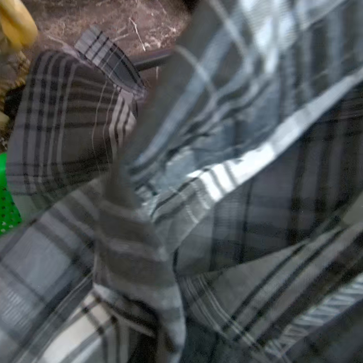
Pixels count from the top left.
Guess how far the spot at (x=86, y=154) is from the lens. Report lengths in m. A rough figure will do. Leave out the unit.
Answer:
0.17
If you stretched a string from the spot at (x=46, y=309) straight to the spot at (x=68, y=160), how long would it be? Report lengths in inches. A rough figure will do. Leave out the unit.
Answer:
4
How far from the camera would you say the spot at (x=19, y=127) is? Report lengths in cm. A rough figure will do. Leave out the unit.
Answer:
17
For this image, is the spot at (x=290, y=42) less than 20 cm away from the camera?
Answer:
yes
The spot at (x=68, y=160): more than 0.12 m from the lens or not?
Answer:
yes
